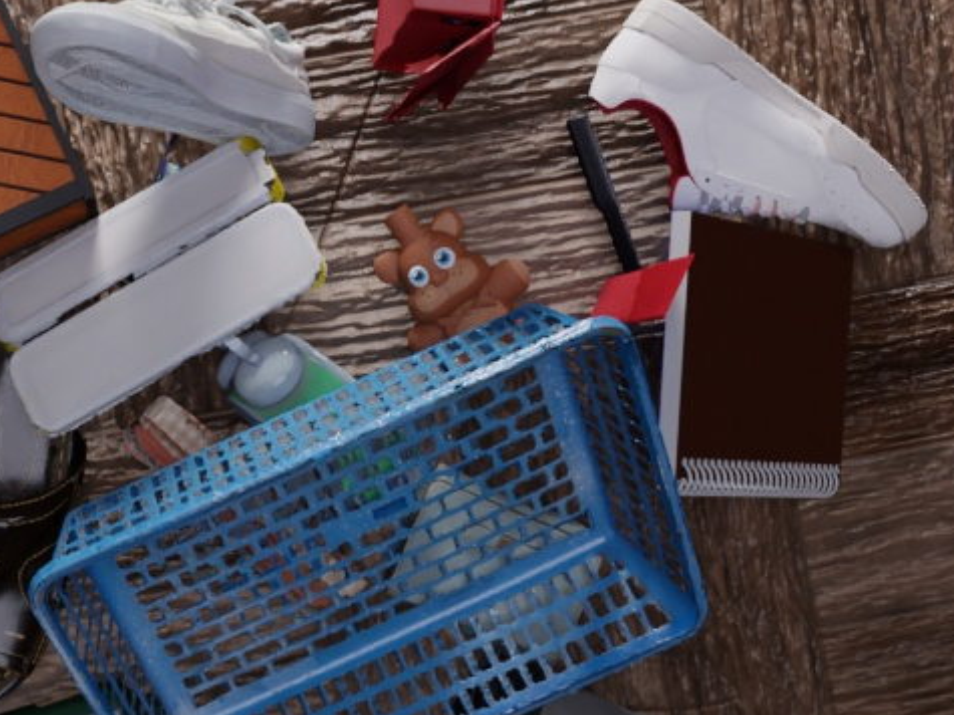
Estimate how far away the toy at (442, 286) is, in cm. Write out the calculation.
Edge pixels: (407, 332), (531, 278)
True span ≈ 8.9 cm
Span in pixels = √((531 - 407)² + (332 - 278)²) = 135 px
Focal length ≈ 1840 px
Distance from the camera = focal length × true span / span in pixels = 1840 × 8.9 / 135 = 121.3 cm
